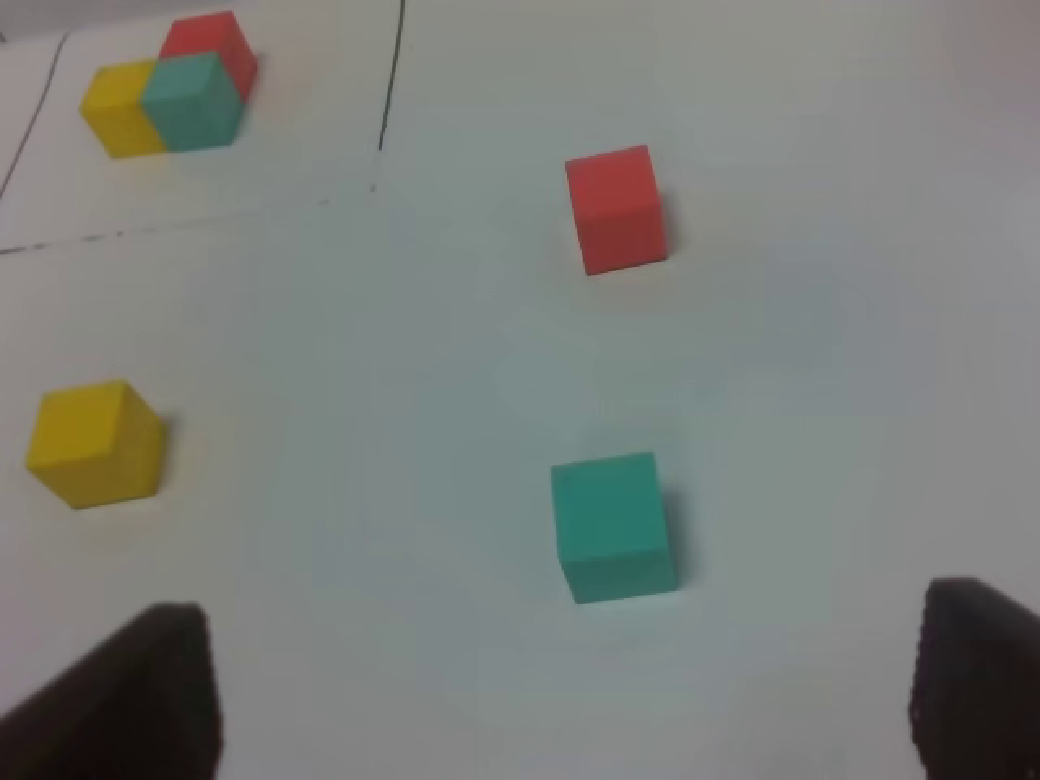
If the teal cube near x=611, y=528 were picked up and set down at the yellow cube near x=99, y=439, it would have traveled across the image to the left.
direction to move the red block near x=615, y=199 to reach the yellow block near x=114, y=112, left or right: left
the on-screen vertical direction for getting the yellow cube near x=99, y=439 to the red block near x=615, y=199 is up
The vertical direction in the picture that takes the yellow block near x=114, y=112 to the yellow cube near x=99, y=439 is down.
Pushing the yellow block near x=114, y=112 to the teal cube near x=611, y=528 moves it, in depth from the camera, closer
